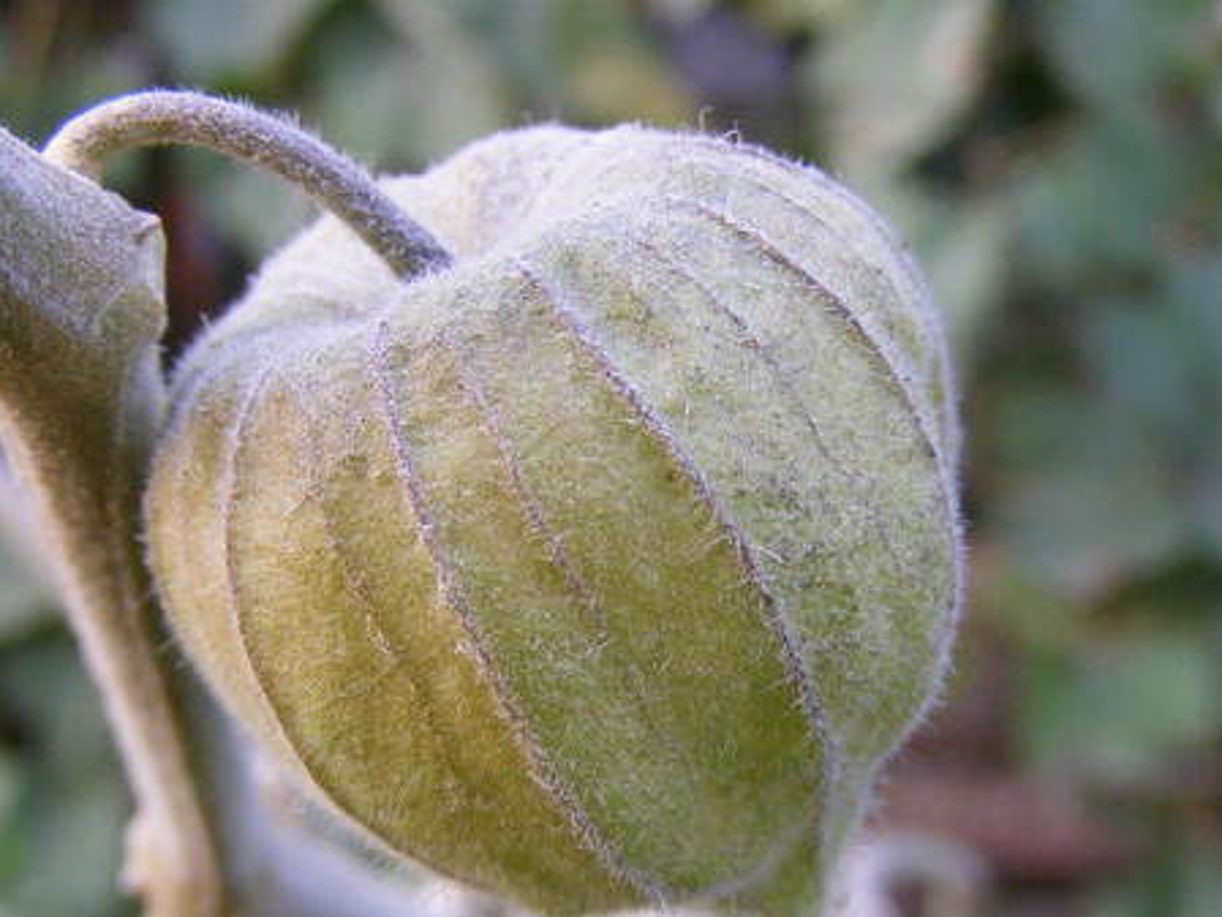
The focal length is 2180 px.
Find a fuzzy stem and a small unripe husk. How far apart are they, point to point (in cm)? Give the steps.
Fuzzy stem: at (257, 151), depth ≈ 8.8 cm
Small unripe husk: at (578, 521), depth ≈ 8.9 cm
Difference across the image ≈ 2.0 cm
Depth difference = 8.9 − 8.8 = 0.1 cm
Total distance = √(difference across the image² + depth difference²) = √(2.0² + 0.1²) = 2.0 cm
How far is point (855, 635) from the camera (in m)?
0.092
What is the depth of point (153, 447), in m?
0.091
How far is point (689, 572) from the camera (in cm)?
9.0
